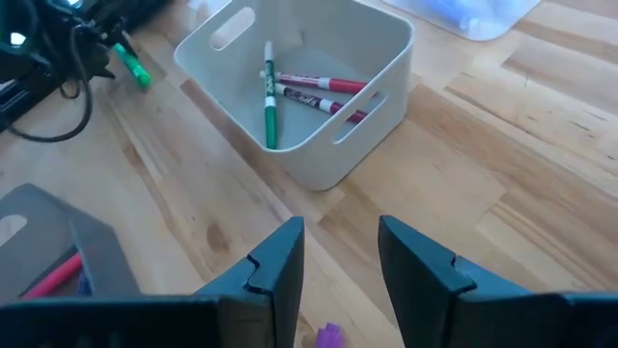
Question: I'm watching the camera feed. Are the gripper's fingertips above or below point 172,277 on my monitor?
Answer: Above.

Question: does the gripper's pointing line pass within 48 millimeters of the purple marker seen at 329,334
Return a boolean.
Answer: False

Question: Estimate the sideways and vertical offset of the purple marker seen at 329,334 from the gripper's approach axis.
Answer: 0.1 centimeters left, 11.7 centimeters down.

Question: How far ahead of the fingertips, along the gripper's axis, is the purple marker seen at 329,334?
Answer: Around 6.1 centimeters.

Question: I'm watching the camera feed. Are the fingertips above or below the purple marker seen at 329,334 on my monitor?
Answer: Above.

